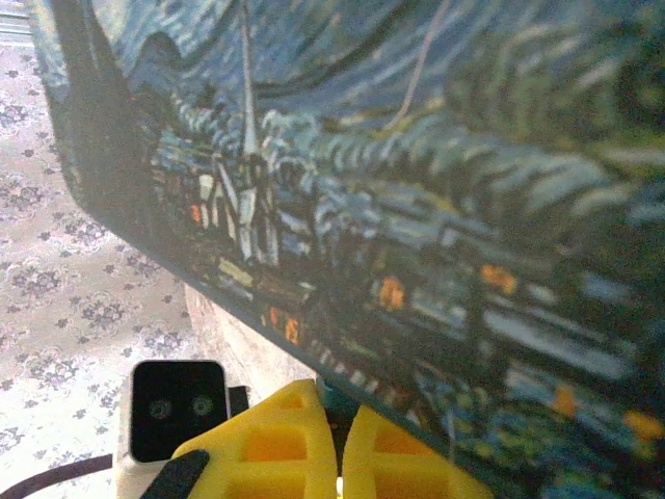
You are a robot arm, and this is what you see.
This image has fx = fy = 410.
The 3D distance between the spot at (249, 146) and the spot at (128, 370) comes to 57 centimetres.
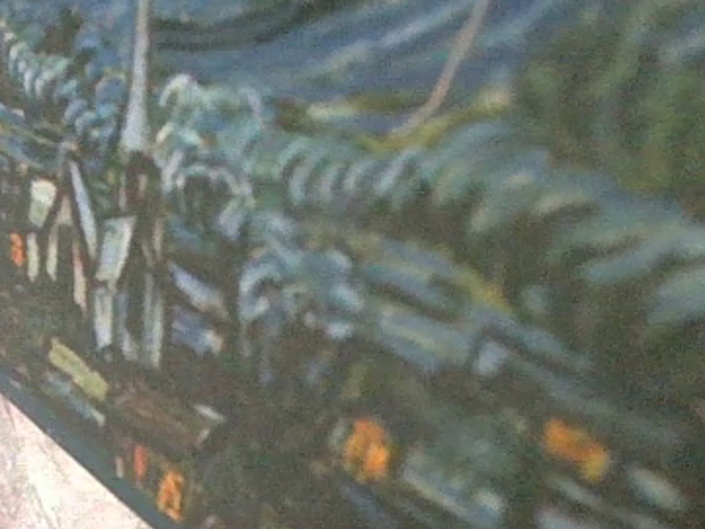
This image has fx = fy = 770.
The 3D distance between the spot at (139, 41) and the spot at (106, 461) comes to 4 centimetres.
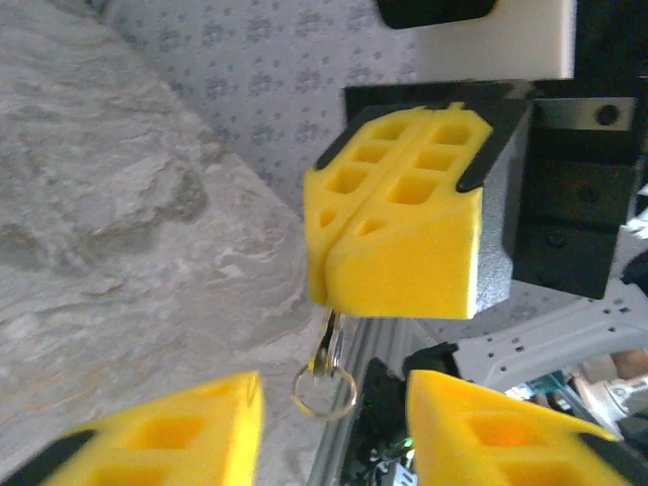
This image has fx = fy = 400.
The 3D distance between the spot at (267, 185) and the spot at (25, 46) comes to 40 centimetres.
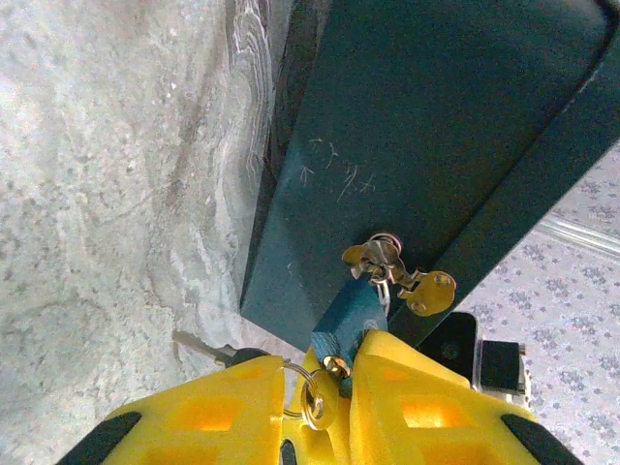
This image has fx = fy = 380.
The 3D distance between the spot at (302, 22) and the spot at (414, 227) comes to 8 centimetres.
